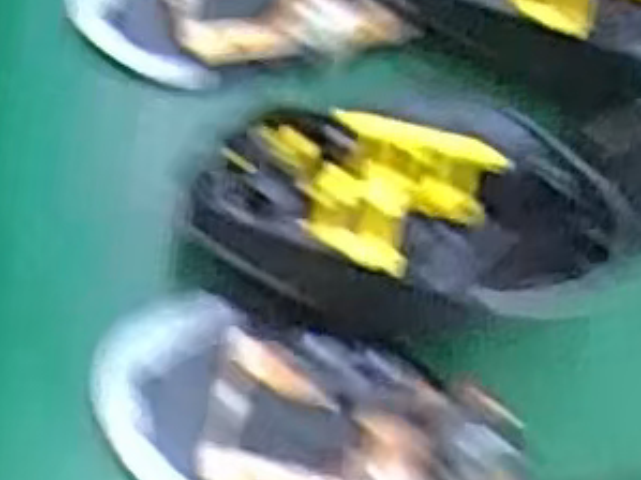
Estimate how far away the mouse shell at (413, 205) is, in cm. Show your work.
Edge pixels: (190, 230), (639, 222)
Real size ≈ 12.6 cm
Size in pixels = √((639 - 190)² + (230 - 222)²) = 449 px
Focal length ≈ 1300 px
Depth = focal length · real size / size in pixels = 1300 · 12.6 / 449 = 36.5 cm
